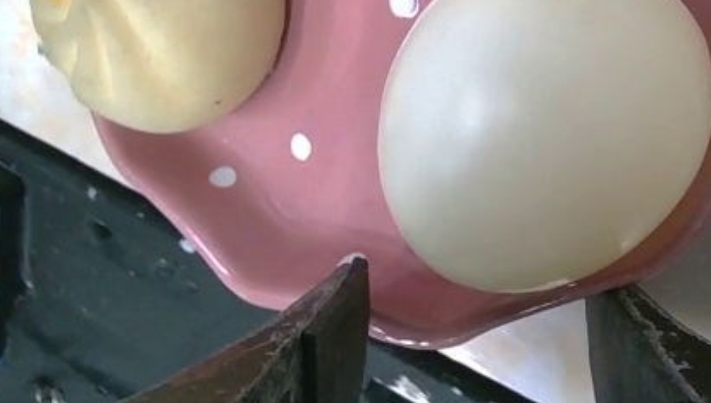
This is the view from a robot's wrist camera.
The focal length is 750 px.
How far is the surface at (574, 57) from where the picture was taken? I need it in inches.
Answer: 3.8in or so.
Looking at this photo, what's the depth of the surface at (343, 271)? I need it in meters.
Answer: The camera is 0.136m from the surface at (343, 271).
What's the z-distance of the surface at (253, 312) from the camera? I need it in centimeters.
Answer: That's 21.1cm.
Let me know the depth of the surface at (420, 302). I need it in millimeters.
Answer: It's roughly 155mm from the lens.
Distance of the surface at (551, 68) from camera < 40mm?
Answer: no
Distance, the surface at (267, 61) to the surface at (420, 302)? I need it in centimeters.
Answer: 6.3cm or so.
